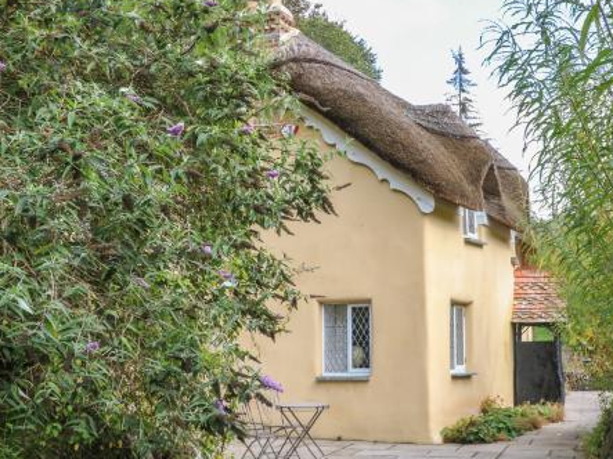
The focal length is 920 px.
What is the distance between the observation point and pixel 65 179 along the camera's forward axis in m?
4.14

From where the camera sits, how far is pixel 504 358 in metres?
18.2

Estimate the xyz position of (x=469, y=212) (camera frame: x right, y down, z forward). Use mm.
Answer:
(2868, -304, 16075)

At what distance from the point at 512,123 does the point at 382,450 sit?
8.76 m

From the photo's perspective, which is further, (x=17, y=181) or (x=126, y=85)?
(x=126, y=85)

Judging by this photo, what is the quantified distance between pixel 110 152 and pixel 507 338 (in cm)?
1533

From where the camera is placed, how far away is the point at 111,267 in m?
4.46

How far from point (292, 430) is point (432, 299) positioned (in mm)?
3306

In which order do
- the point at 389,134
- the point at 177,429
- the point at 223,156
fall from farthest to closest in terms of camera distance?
the point at 389,134 > the point at 223,156 > the point at 177,429

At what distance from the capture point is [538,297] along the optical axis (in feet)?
63.1

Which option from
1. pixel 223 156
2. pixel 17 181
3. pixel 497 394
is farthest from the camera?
pixel 497 394

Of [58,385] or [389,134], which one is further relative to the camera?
[389,134]

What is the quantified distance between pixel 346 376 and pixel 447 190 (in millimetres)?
3132

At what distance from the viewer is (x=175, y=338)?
466 centimetres

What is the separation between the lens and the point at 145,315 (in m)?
4.62

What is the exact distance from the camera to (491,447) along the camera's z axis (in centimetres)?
1285

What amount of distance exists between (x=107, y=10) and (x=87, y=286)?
4.96ft

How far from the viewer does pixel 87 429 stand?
460 centimetres

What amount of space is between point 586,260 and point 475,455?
21.8ft

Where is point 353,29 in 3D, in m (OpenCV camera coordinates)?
(1.83, -7.79, 35.54)

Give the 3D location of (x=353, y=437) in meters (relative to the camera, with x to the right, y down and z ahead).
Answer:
(0.70, 3.06, 13.66)

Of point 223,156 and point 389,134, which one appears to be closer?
point 223,156

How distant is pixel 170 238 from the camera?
4751 mm
